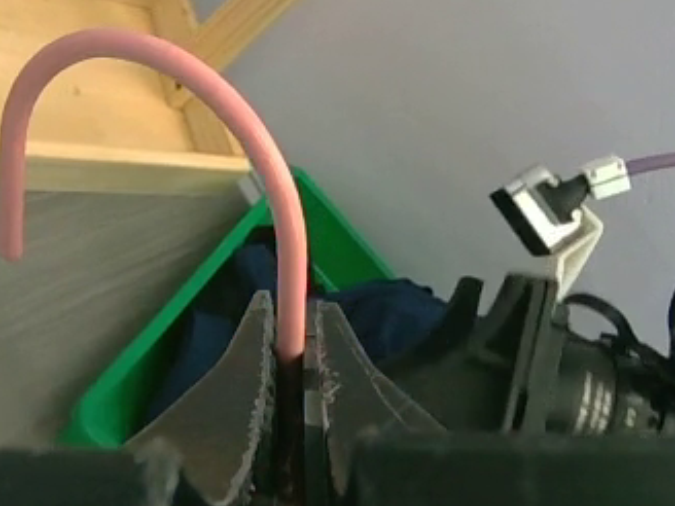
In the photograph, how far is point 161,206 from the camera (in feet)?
2.40

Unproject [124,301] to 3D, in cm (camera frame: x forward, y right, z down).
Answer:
(65.6, -17.3, 3.9)

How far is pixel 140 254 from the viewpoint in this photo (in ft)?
2.26

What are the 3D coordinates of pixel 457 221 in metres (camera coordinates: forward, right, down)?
(0.812, 0.120, -0.033)

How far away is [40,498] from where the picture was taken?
3.2 cm

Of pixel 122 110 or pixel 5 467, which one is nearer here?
pixel 5 467

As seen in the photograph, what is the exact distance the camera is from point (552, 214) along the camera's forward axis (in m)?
0.40

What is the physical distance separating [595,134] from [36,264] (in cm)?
48.6

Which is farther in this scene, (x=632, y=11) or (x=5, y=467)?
(x=632, y=11)

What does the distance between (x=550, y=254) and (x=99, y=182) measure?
411mm

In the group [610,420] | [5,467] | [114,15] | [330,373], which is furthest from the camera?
[114,15]

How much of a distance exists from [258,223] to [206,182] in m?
0.07

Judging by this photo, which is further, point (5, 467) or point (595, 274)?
point (595, 274)

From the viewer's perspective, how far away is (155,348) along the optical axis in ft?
2.06

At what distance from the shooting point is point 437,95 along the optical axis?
784 mm

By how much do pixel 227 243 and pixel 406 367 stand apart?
0.34 metres

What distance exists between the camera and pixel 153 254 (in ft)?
2.29

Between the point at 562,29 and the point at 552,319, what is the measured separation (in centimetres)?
42.3

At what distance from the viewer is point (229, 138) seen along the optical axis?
0.76 m

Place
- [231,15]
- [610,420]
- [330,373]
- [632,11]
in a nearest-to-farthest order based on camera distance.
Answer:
1. [330,373]
2. [610,420]
3. [632,11]
4. [231,15]

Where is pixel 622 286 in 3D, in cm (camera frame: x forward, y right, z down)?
(75.0, 26.2, 3.1)

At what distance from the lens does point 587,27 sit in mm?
696

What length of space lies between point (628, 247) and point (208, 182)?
389 mm
